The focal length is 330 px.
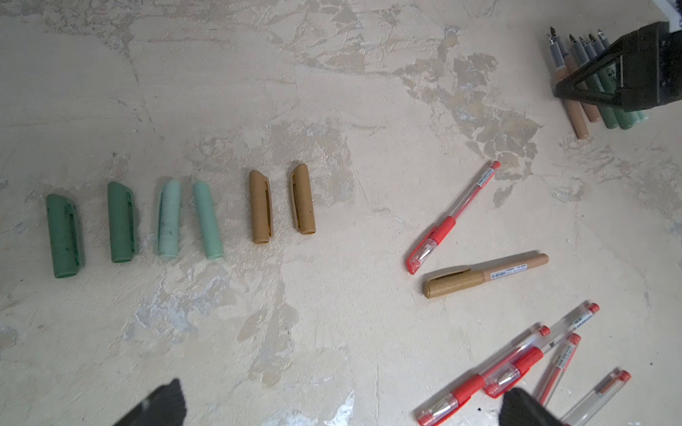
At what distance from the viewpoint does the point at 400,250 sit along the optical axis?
30.6cm

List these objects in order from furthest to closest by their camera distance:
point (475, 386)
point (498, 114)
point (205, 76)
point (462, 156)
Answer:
1. point (498, 114)
2. point (462, 156)
3. point (205, 76)
4. point (475, 386)

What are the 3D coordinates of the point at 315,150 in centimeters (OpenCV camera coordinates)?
(-2.4, -5.5, 31.2)

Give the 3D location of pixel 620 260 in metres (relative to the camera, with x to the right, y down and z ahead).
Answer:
(0.302, 0.048, 0.359)

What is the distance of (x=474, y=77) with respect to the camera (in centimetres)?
37.9

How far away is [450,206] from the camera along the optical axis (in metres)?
0.330

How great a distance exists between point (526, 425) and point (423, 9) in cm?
41.1

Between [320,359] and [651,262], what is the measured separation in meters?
0.379

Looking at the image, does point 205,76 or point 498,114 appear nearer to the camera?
point 205,76

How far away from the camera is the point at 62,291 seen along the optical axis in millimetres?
239

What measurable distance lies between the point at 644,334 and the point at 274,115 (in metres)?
0.428

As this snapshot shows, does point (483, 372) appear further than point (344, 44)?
No

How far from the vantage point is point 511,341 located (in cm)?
30.8

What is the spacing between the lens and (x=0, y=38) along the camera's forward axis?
0.275m

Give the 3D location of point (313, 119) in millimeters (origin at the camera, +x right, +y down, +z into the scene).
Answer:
(-27, -83, 319)

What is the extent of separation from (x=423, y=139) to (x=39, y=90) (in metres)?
0.337

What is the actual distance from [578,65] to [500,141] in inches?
6.73

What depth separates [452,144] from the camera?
349 mm

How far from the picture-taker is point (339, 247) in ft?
0.962

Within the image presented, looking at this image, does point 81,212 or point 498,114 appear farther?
point 498,114

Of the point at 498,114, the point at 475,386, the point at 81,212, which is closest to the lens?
the point at 81,212

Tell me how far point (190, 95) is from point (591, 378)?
17.65 inches

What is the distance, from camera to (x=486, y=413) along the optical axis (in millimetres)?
285
